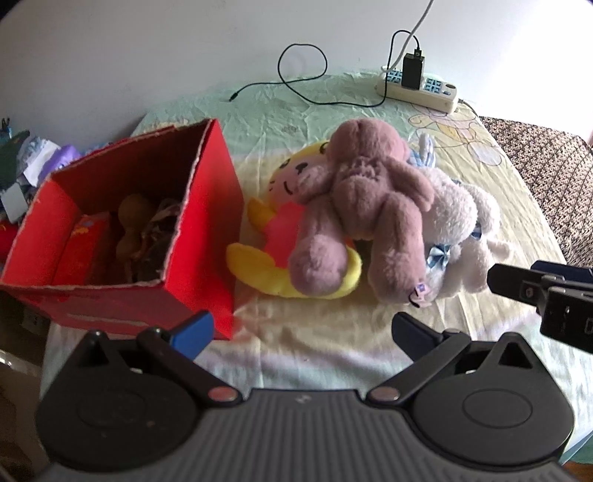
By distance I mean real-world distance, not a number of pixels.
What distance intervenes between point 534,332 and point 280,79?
67.6 cm

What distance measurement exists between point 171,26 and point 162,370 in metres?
0.67

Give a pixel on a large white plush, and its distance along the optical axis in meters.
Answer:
(460, 222), 0.189 meters

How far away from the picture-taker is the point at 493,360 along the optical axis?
6.6 centimetres

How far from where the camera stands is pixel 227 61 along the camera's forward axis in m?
0.51

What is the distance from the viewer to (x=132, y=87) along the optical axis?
511 millimetres

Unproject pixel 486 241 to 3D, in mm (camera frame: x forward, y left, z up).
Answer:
(237, -185, 4)

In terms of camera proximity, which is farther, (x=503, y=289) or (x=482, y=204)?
(x=482, y=204)

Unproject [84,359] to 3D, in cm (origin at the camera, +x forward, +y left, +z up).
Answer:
(6.4, 7.4, -3.8)

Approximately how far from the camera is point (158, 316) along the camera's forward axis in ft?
0.63

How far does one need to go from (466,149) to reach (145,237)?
1.581 ft

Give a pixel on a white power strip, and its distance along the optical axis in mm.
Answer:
(426,98), 435 mm

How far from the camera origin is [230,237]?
0.29 metres

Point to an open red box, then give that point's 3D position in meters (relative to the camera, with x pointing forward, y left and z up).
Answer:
[122,230], at (0.322, 0.254, 0.022)

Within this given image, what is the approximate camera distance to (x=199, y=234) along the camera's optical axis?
208 mm

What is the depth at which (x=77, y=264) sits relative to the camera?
27.1cm

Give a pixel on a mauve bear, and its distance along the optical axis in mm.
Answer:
[370, 200], 175 mm

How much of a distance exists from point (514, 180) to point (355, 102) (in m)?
0.32

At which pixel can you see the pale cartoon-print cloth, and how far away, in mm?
(333, 333), 251 mm

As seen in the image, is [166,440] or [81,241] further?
[81,241]

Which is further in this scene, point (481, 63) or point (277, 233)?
point (481, 63)

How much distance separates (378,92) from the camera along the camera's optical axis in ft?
1.59
